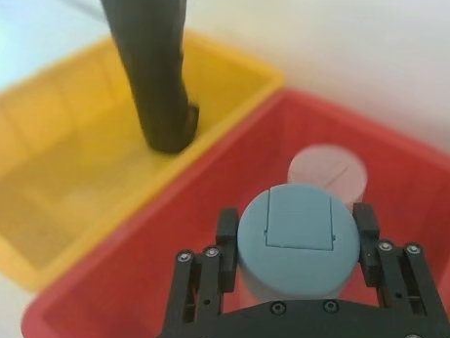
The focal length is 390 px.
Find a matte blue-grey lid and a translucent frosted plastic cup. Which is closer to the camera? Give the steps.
Matte blue-grey lid: pixel (293, 232), depth ≈ 15.3 cm
Translucent frosted plastic cup: pixel (328, 172), depth ≈ 23.6 cm
Comparison: 15.3 < 23.6
Answer: matte blue-grey lid
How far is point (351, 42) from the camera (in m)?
0.315
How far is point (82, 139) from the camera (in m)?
0.357
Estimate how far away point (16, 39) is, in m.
0.475
